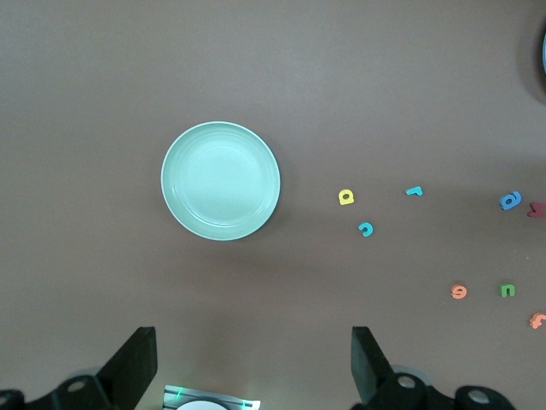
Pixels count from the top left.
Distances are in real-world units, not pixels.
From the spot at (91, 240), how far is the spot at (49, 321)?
19.8 cm

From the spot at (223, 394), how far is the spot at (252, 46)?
65.7 cm

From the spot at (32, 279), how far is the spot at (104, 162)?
27.7 cm

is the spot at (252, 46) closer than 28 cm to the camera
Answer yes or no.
no

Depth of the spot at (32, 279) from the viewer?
62.4 cm

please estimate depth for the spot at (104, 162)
57.0 cm

